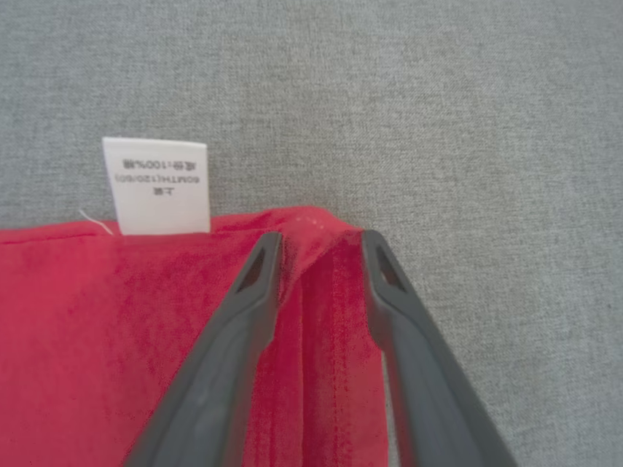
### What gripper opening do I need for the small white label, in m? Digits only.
0.026

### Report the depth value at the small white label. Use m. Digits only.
0.096

